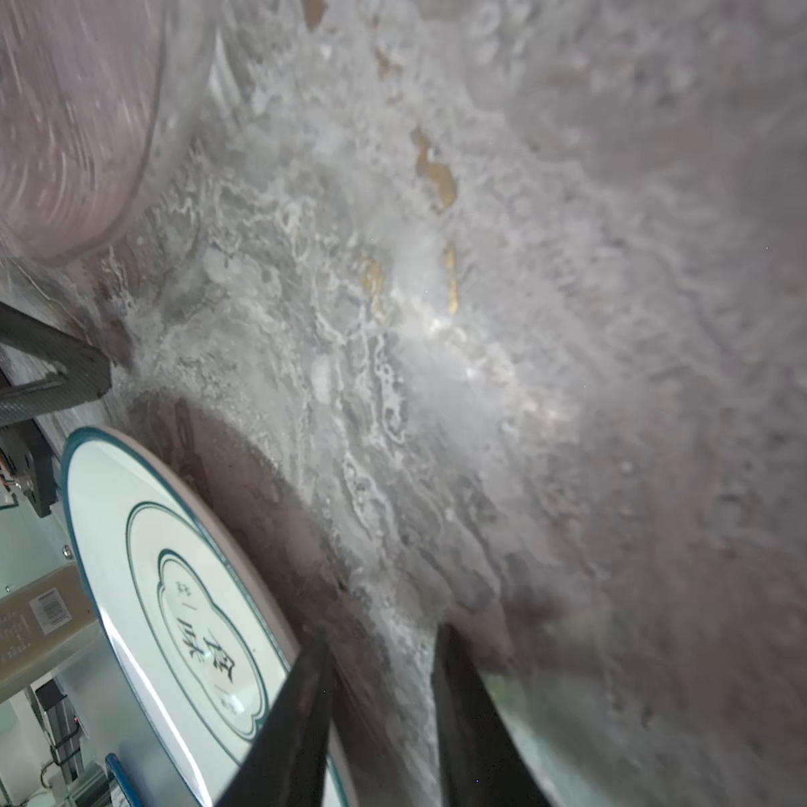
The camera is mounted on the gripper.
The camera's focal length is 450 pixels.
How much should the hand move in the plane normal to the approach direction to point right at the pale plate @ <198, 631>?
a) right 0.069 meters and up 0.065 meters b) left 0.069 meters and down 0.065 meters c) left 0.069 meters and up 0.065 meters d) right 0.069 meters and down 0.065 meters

b

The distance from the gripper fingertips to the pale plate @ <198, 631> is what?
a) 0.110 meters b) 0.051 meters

a

